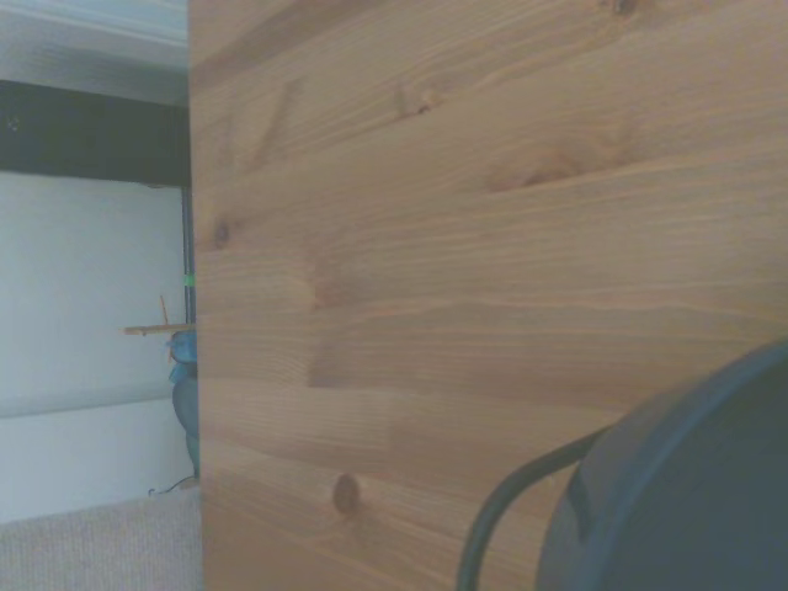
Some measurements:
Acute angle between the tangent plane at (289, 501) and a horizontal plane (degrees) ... 0°
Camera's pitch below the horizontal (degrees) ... 39°
